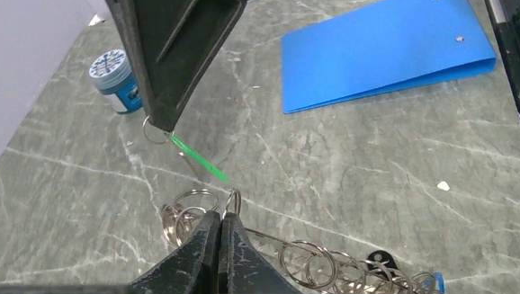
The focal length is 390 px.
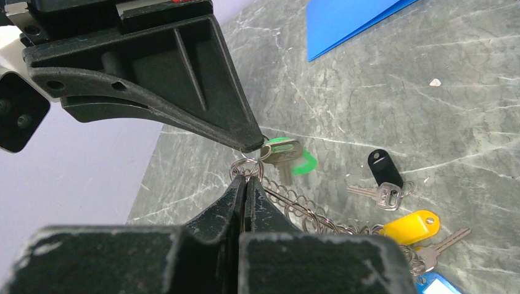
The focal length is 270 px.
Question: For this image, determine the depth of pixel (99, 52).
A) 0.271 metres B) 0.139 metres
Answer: B

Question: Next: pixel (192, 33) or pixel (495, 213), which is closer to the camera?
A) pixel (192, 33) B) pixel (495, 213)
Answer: A

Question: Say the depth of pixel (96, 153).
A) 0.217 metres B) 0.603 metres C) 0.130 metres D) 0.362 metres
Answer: B

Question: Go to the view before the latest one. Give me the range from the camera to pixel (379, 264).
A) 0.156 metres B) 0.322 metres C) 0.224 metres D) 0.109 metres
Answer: B

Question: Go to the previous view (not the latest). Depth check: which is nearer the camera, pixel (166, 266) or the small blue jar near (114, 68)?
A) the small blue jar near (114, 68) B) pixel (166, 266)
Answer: B

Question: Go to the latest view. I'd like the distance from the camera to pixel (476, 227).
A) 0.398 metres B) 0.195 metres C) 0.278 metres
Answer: B

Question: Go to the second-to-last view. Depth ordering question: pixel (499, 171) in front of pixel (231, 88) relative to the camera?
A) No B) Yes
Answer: B

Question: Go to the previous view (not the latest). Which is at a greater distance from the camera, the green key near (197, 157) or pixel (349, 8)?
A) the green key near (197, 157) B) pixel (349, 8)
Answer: B

